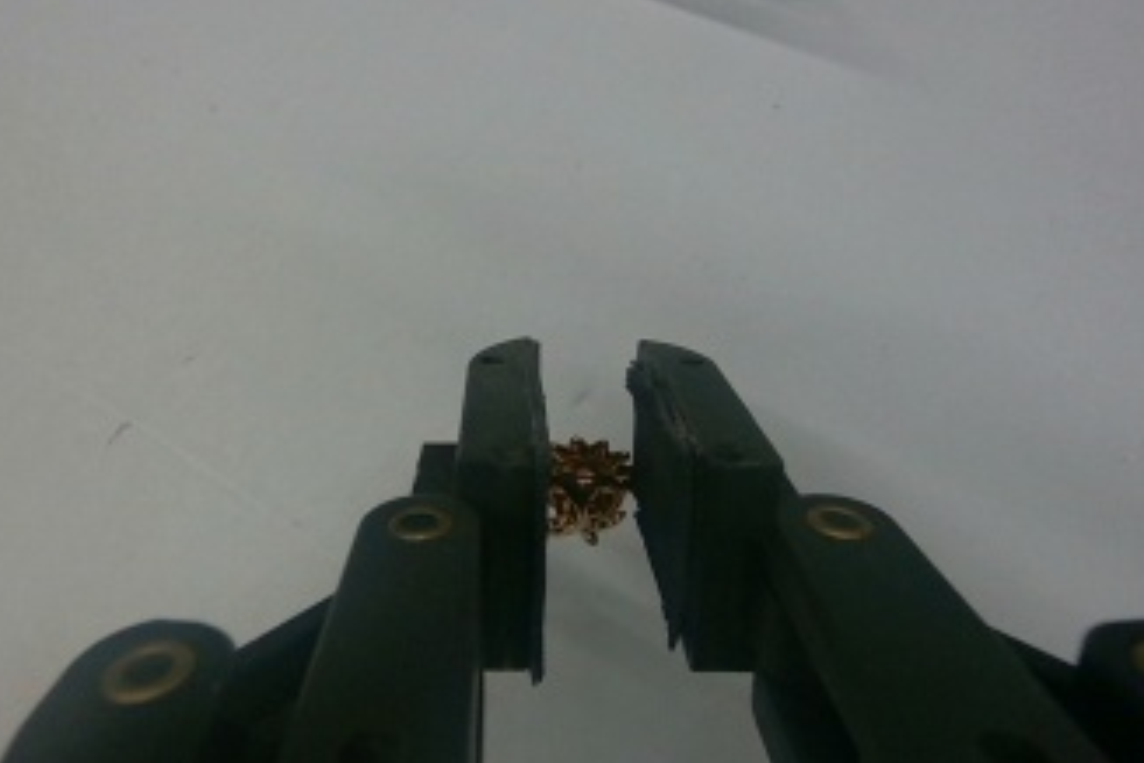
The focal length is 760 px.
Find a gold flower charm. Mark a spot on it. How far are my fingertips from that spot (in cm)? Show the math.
Where the fingertips would meet: pixel (580, 404), depth ≈ 11.2 cm
Gold flower charm: pixel (589, 470), depth ≈ 10.0 cm
Ahead = object depth - fingertip depth = 10.0 - 11.2 = -1.2 cm
Right of the fingertips ≈ 0.0 cm
Down from the fingertips ≈ 0.8 cm
Straight-line distance = √(ahead² + right² + down²) = √((-1.2)² + 0.0² + 0.8²) = 1.4 cm
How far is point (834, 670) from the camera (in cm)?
5.5
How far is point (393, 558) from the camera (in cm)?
6.7
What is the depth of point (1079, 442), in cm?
13.3
